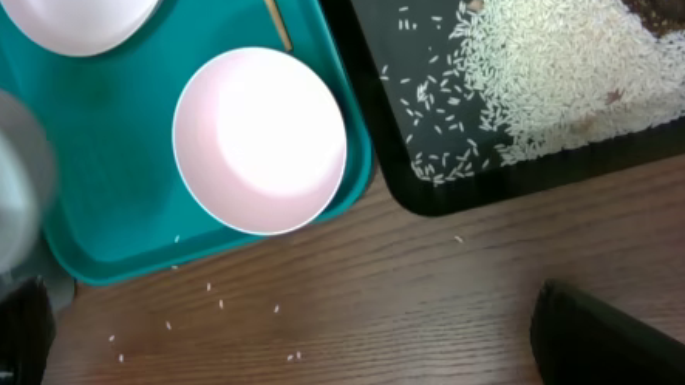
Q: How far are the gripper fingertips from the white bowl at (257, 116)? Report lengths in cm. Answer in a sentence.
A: The straight-line distance between the gripper tips and the white bowl at (257, 116) is 26.9cm.
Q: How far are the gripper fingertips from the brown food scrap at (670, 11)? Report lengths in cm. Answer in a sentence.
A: The straight-line distance between the gripper tips and the brown food scrap at (670, 11) is 28.2cm.
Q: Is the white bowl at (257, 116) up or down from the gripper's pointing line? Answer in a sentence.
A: In the gripper's frame, the vertical direction toward the white bowl at (257, 116) is down.
